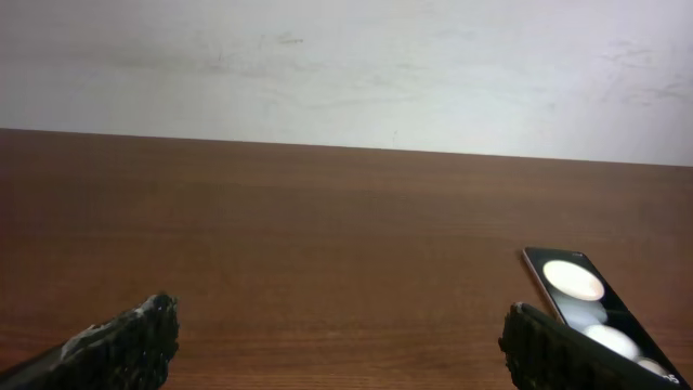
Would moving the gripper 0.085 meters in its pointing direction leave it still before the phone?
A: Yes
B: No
A: Yes

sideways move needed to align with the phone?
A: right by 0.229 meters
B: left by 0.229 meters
A: right by 0.229 meters

